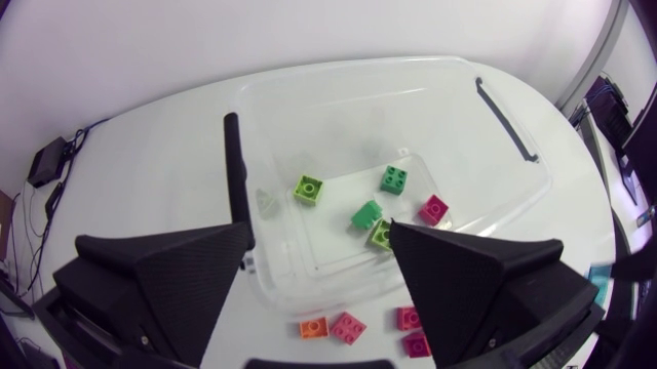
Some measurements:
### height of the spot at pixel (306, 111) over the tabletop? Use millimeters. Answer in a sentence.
It's 134 mm up.

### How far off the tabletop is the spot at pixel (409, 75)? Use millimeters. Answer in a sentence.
It's 159 mm up.

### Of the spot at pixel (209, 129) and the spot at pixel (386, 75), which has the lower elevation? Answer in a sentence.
It's the spot at pixel (209, 129).

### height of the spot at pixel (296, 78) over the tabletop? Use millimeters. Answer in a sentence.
Its height is 173 mm.

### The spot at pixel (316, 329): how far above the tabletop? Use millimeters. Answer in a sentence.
It's 19 mm up.

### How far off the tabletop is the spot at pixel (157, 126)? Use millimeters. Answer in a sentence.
Its height is 0 mm.

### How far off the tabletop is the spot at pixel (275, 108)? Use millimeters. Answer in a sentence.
Its height is 146 mm.

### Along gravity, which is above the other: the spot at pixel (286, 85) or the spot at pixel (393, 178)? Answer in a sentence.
It's the spot at pixel (286, 85).

